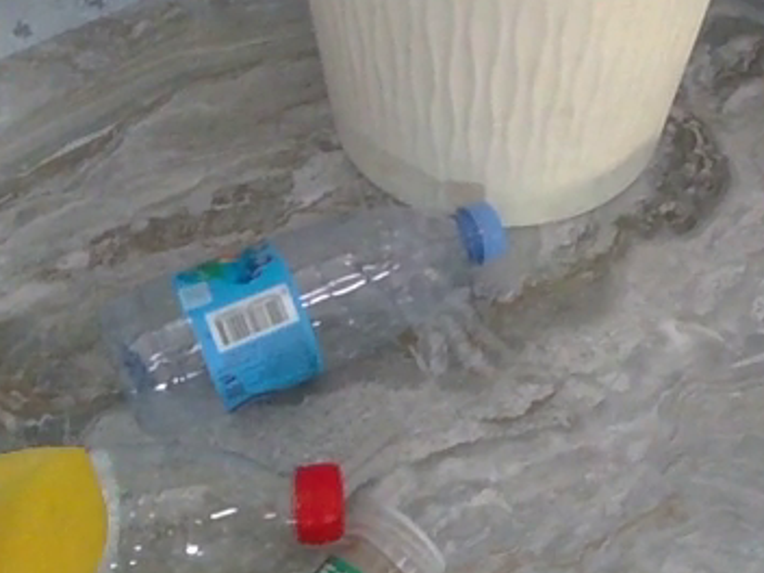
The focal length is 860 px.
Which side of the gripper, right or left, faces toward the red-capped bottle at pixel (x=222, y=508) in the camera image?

left

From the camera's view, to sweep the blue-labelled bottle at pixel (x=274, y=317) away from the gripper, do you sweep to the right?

no

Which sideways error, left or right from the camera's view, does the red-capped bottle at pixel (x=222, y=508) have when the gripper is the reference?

left

